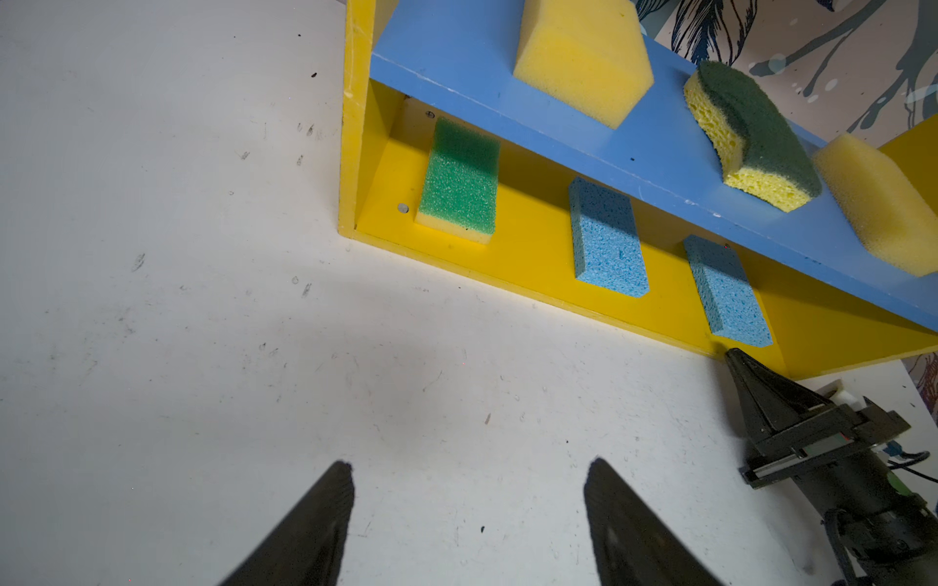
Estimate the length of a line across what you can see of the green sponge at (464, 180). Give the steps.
True span ≈ 6.6 cm
Endpoints: (426, 172), (496, 188)
Span in pixels = √((496 - 426)² + (188 - 172)²) = 72 px
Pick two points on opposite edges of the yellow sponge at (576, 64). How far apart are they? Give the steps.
True span ≈ 7.5 cm
Endpoints: (516, 64), (650, 64)
Span in pixels = 650 - 516 = 134 px
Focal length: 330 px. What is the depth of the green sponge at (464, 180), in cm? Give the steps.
Depth = focal length · true span / span in pixels = 330 · 6.6 / 72 = 30.2 cm
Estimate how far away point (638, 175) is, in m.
0.184
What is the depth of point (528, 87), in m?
0.184
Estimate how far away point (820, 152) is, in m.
0.304
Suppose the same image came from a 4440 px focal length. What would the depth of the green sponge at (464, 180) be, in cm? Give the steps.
Depth = focal length · true span / span in pixels = 4440 · 6.6 / 72 = 407.0 cm
